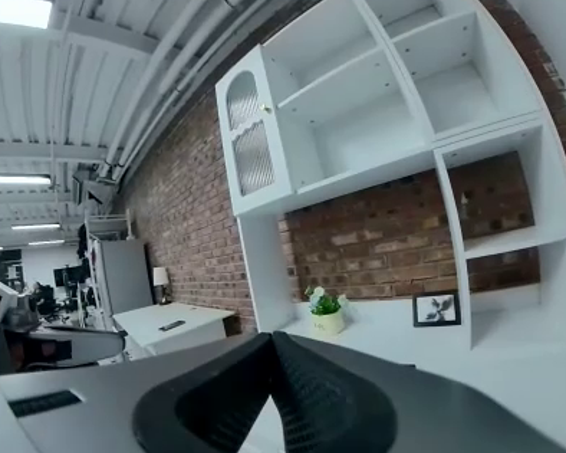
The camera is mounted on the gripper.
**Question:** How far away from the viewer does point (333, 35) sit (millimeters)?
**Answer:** I'd estimate 704 millimeters.

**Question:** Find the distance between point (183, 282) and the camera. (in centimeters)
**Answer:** 187.0 centimeters, roughly.

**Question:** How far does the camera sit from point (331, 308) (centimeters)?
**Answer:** Roughly 75.5 centimeters from the viewpoint.

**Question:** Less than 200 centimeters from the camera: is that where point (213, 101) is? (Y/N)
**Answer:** Y.

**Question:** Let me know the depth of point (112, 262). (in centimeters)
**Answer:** Somewhere near 203.5 centimeters.

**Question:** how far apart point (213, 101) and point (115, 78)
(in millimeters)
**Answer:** They're about 1243 millimeters apart.

